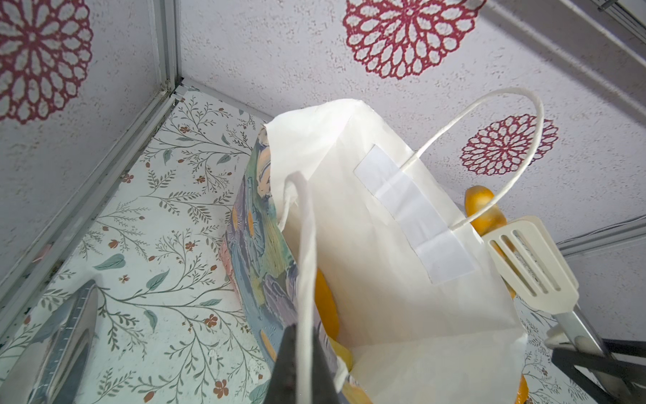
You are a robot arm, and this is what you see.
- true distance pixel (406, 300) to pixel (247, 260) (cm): 16
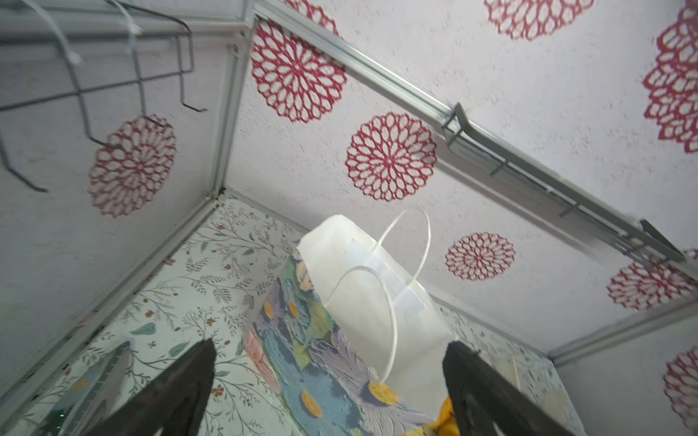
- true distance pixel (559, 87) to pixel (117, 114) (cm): 71
